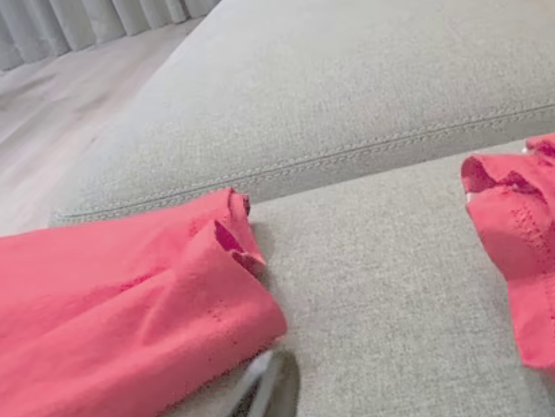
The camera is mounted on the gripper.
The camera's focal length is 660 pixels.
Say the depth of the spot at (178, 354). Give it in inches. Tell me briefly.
Approximately 8.1 in.
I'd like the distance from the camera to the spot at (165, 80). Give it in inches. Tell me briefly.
I'd say 31.1 in.
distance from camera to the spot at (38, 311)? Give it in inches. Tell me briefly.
Its depth is about 10.9 in.
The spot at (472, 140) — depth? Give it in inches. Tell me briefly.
About 19.6 in.
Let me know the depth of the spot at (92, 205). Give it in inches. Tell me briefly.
Roughly 22.7 in.
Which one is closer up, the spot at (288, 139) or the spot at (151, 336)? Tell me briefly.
The spot at (151, 336) is in front.
